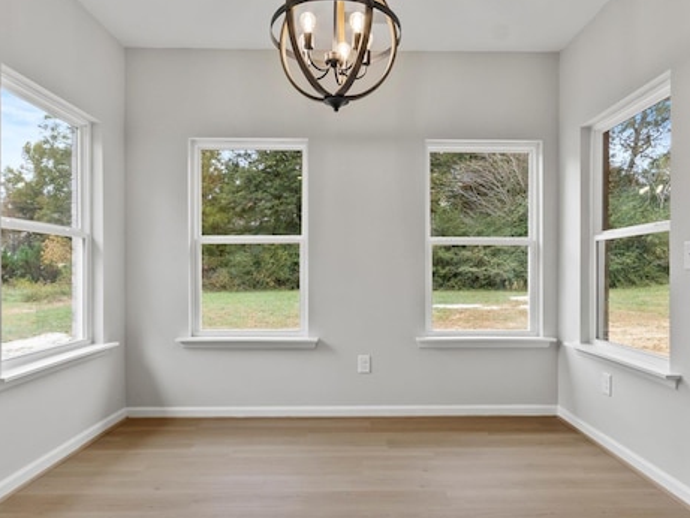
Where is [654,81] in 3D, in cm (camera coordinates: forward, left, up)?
(276, -162, 93)

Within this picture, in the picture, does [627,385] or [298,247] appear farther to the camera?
[298,247]

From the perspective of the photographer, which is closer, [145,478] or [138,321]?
[145,478]

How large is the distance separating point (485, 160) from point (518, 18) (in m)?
1.00

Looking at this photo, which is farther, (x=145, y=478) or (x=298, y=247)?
(x=298, y=247)

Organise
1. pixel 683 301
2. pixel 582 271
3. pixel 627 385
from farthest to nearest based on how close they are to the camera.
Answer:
pixel 582 271
pixel 627 385
pixel 683 301

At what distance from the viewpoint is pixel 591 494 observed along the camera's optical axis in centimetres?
256

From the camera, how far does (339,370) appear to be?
394cm

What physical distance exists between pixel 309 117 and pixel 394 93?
66 centimetres

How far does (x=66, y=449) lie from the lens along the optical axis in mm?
3159

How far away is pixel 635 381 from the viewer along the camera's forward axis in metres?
2.90

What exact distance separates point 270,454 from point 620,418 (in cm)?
210

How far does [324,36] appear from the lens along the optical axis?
3.00 meters

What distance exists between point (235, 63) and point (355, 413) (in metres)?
2.75

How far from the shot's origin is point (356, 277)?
394cm

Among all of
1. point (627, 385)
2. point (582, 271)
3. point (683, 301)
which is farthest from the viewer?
point (582, 271)

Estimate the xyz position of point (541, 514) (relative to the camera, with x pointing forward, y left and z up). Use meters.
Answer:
(2.36, -0.90, -1.17)

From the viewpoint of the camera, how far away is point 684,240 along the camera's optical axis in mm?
2506

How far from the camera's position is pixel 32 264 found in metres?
3.03

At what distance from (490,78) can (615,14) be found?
0.97 meters

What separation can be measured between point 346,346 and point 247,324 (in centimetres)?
77

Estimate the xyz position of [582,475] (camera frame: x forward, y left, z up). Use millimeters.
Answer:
(2814, -1297, -1179)

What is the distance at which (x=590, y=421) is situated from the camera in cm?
344
